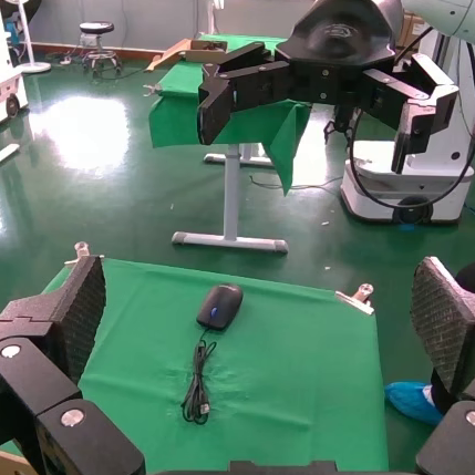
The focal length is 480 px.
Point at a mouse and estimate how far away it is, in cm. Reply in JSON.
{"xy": [219, 305], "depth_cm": 85.1}
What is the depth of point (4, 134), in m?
3.670
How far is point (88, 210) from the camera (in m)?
2.810
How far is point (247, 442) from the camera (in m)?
0.646
